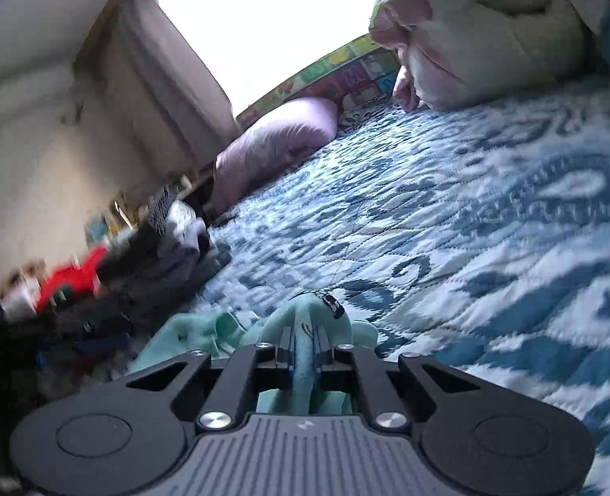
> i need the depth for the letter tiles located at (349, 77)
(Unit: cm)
142.6 cm or so.
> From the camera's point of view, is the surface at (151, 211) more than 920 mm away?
No.
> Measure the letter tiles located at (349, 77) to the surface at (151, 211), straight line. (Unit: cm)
Around 136.5 cm, point to point.
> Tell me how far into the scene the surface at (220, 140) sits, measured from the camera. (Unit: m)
Around 1.799 m.
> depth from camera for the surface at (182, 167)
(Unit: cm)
Its depth is about 202.5 cm.
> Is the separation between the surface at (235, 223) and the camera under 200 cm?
Yes.
